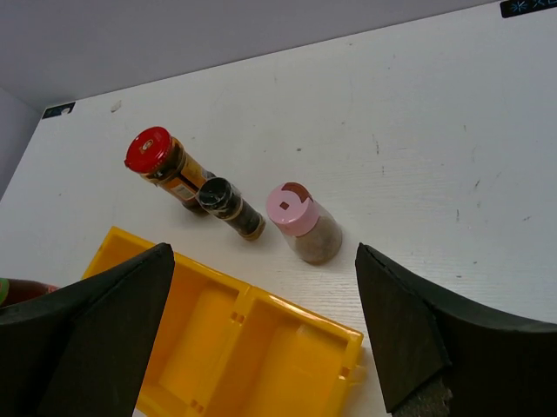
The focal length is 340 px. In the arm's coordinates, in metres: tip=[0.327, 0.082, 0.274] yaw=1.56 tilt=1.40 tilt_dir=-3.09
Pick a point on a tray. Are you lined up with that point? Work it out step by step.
Tray: at (244, 340)
Where the gripper would land if lowered straight down: (351, 325)
Error right in the image: about -0.111 m
Error up in the image: about -0.004 m
Image right, in the arm's axes = (cos(yaw), sin(yaw)) = (cos(1.56), sin(1.56)) = (0.011, 1.000)
Image up, in the arm's axes = (-sin(yaw), cos(yaw)) = (-1.000, 0.011)
Move = error right * image right + error up * image up = -0.111 * (0.011, 1.000) + (-0.004) * (-1.000, 0.011) = (0.003, -0.111) m
Goal = tip + move = (0.327, 0.082) + (0.003, -0.111) = (0.330, -0.029) m
Length of the move = sqrt(0.003^2 + (-0.111)^2) = 0.111 m
Lined up (within 0.02 m)? 0.111 >= 0.02, so no
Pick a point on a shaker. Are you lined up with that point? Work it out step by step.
Shaker: at (305, 221)
Where the gripper would land if lowered straight down: (351, 325)
Error right in the image: about -0.032 m
Error up in the image: about 0.098 m
Image right, in the arm's axes = (cos(yaw), sin(yaw)) = (cos(1.56), sin(1.56)) = (0.011, 1.000)
Image up, in the arm's axes = (-sin(yaw), cos(yaw)) = (-1.000, 0.011)
Move = error right * image right + error up * image up = -0.032 * (0.011, 1.000) + 0.098 * (-1.000, 0.011) = (-0.098, -0.031) m
Goal = tip + move = (0.327, 0.082) + (-0.098, -0.031) = (0.229, 0.051) m
Length of the move = sqrt((-0.098)^2 + (-0.031)^2) = 0.103 m
Lined up (within 0.02 m)? 0.103 >= 0.02, so no
